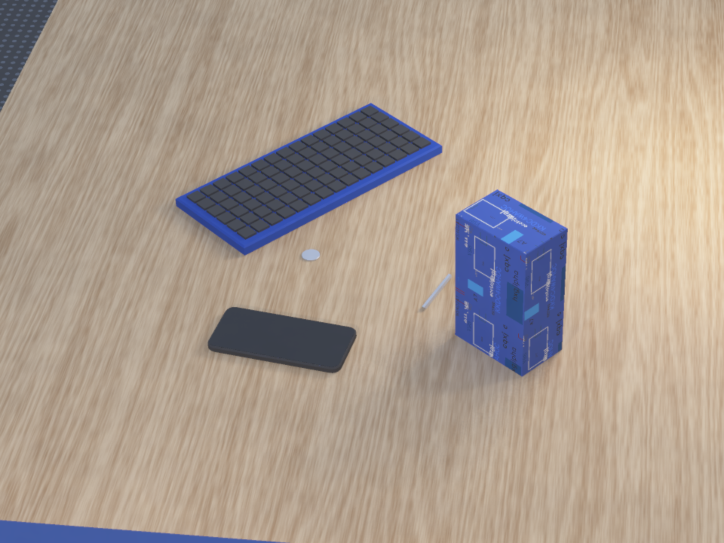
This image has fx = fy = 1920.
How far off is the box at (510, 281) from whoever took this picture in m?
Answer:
roughly 1.92 m
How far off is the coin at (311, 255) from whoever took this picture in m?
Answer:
roughly 2.15 m
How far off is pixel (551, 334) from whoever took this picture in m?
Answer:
roughly 1.99 m
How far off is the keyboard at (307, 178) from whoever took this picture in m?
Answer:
roughly 2.25 m
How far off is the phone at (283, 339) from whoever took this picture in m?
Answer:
roughly 2.03 m
